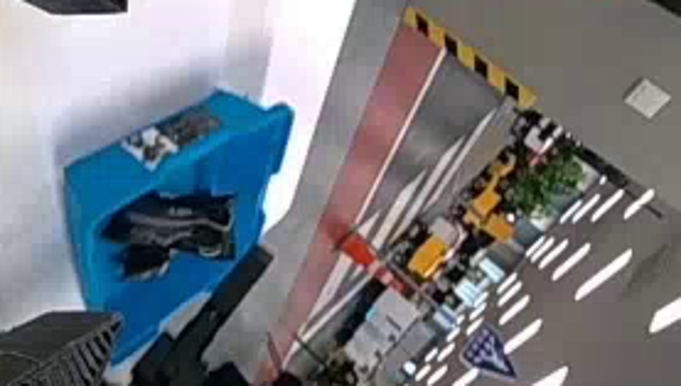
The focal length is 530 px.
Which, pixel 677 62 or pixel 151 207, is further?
pixel 677 62

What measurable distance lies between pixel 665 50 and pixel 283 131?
2067mm

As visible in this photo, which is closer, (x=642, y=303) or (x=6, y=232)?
(x=6, y=232)

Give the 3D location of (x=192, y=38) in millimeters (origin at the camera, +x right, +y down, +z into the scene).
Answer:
(-130, -137, 457)

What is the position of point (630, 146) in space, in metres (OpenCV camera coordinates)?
(1.262, -0.206, 2.356)

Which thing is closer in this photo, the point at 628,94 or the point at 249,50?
the point at 249,50

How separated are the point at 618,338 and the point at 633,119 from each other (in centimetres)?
317.3

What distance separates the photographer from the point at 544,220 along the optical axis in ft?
31.632

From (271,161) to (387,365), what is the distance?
306.96 inches

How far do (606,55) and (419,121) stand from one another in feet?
7.401

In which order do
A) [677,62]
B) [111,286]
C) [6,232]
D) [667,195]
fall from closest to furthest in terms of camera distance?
[6,232], [111,286], [677,62], [667,195]

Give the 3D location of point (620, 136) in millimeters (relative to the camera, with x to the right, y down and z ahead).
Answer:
(1221, -250, 2357)

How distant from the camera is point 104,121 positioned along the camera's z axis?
0.442 m

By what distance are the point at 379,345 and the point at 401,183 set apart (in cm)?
331.8

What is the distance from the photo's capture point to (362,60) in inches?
107.83

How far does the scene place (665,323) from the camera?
4.356 m

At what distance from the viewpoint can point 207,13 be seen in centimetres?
45.0

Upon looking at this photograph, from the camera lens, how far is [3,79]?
0.339m

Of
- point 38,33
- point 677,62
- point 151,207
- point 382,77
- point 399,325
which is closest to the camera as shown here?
point 38,33

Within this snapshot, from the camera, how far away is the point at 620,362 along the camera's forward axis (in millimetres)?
4479

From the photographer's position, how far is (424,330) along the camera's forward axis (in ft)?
25.947

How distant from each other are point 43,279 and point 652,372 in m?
4.542

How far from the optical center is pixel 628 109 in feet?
7.471
